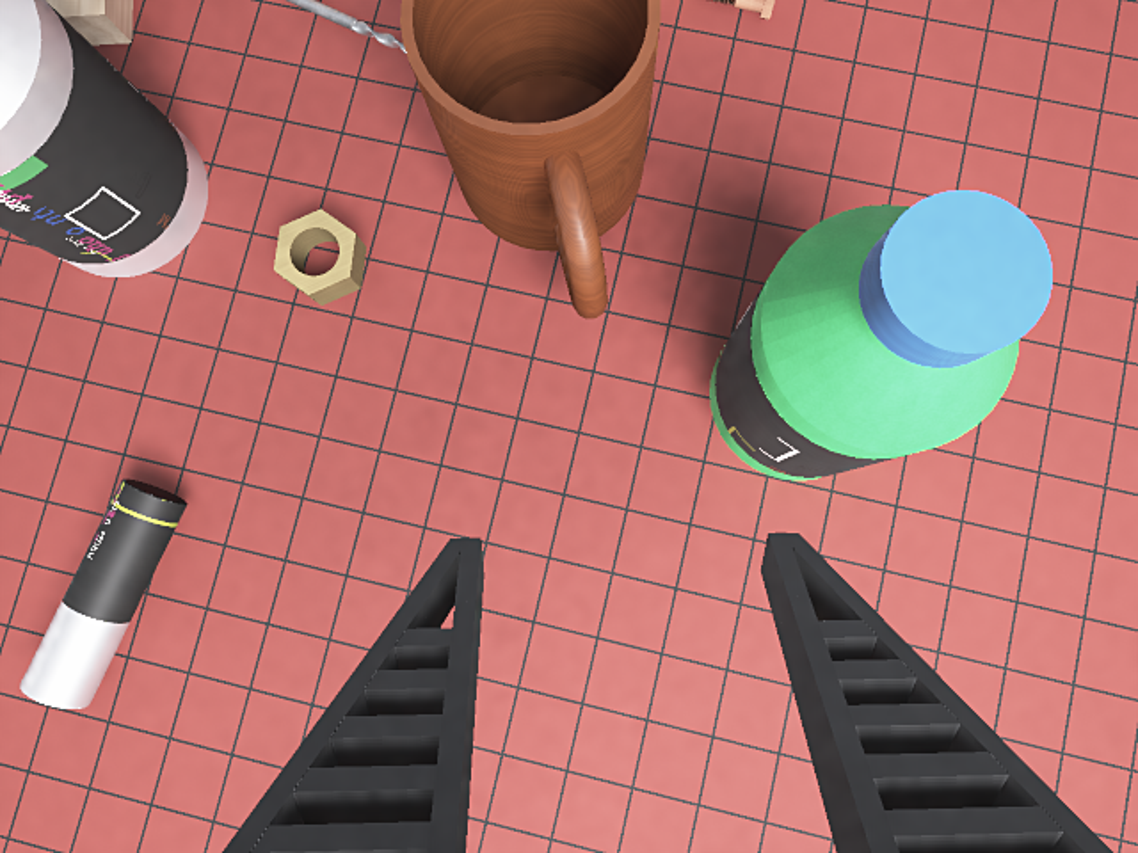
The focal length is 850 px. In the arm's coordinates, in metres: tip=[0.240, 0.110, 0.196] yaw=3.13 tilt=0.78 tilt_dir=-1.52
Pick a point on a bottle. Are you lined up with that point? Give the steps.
Bottle: at (881, 334)
Spot straight below the gripper: (610, 543)
Error right in the image ≈ 0.051 m
Error up in the image ≈ 0.040 m
Image right, in the arm's axes = (cos(yaw), sin(yaw)) = (cos(3.13), sin(3.13)) = (-1.000, 0.012)
Image up, in the arm's axes = (-sin(yaw), cos(yaw)) = (-0.012, -1.000)
Move = error right × image right + error up × image up = 0.051 × (-1.000, 0.012) + 0.040 × (-0.012, -1.000) = (-0.051, -0.039) m
Goal = tip + move = (0.240, 0.110) + (-0.051, -0.039) = (0.189, 0.071) m
Distance to move = √((-0.051)² + (-0.039)²) = 0.064 m
Lined up (within 0.02 m)? 0.064 ≥ 0.02, so no
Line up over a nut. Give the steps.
Nut: at (310, 237)
Spot straight below the gripper: (610, 543)
Error right in the image ≈ -0.099 m
Error up in the image ≈ 0.105 m
Image right, in the arm's axes = (cos(yaw), sin(yaw)) = (cos(3.13), sin(3.13)) = (-1.000, 0.012)
Image up, in the arm's axes = (-sin(yaw), cos(yaw)) = (-0.012, -1.000)
Move = error right × image right + error up × image up = -0.099 × (-1.000, 0.012) + 0.105 × (-0.012, -1.000) = (0.098, -0.106) m
Goal = tip + move = (0.240, 0.110) + (0.098, -0.106) = (0.338, 0.004) m
Distance to move = √(0.098² + (-0.106)²) = 0.144 m
Lined up to begin with (within 0.02 m)? 0.144 ≥ 0.02, so no
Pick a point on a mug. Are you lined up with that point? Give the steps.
Mug: at (534, 84)
Spot straight below the gripper: (610, 543)
Error right in the image ≈ -0.023 m
Error up in the image ≈ 0.159 m
Image right, in the arm's axes = (cos(yaw), sin(yaw)) = (cos(3.13), sin(3.13)) = (-1.000, 0.012)
Image up, in the arm's axes = (-sin(yaw), cos(yaw)) = (-0.012, -1.000)
Move = error right × image right + error up × image up = -0.023 × (-1.000, 0.012) + 0.159 × (-0.012, -1.000) = (0.021, -0.159) m
Goal = tip + move = (0.240, 0.110) + (0.021, -0.159) = (0.261, -0.049) m
Distance to move = √(0.021² + (-0.159)²) = 0.160 m
Lined up (within 0.02 m)? 0.160 ≥ 0.02, so no
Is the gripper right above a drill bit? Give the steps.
Drill bit: at (347, 22)
Spot straight below the gripper: (610, 543)
Error right in the image ≈ -0.089 m
Error up in the image ≈ 0.185 m
Image right, in the arm's axes = (cos(yaw), sin(yaw)) = (cos(3.13), sin(3.13)) = (-1.000, 0.012)
Image up, in the arm's axes = (-sin(yaw), cos(yaw)) = (-0.012, -1.000)
Move = error right × image right + error up × image up = -0.089 × (-1.000, 0.012) + 0.185 × (-0.012, -1.000) = (0.087, -0.186) m
Goal = tip + move = (0.240, 0.110) + (0.087, -0.186) = (0.327, -0.076) m
Distance to move = √(0.087² + (-0.186)²) = 0.205 m
Lined up (within 0.02 m)? 0.205 ≥ 0.02, so no
